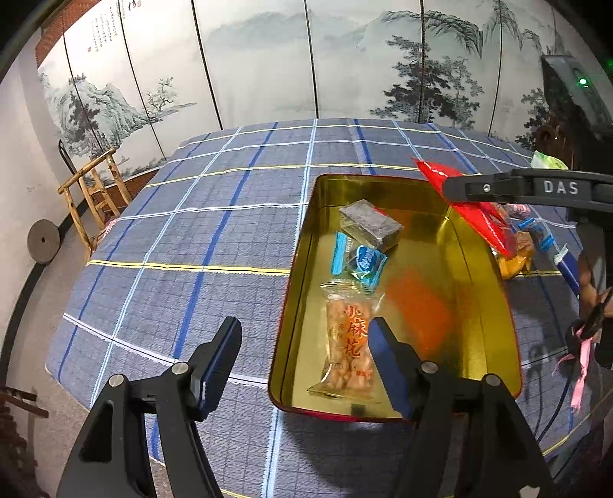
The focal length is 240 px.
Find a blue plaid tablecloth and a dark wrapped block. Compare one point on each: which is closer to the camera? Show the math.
Blue plaid tablecloth: at (214, 238), depth ≈ 28.0 cm
Dark wrapped block: at (369, 224), depth ≈ 22.8 cm
Depths: 22.8 < 28.0
Answer: dark wrapped block
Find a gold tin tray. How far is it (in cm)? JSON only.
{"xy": [494, 328], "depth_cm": 14.5}
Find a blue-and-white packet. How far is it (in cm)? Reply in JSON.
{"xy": [361, 263], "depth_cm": 20.5}
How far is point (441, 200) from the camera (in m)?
0.247
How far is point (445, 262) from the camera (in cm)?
22.2
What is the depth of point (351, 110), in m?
0.931
